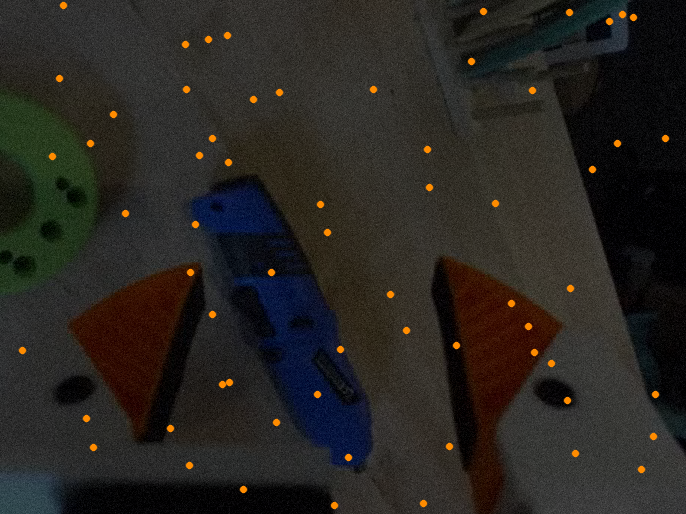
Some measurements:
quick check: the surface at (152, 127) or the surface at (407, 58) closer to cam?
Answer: the surface at (152, 127)
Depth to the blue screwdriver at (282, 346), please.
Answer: 294 millimetres
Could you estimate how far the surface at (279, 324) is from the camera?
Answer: 289 millimetres
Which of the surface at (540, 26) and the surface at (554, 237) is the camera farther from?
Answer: the surface at (554, 237)
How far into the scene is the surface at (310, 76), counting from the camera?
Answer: 348 millimetres
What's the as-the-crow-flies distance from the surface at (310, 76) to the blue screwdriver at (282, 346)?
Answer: 173 millimetres
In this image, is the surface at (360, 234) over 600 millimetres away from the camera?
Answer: no
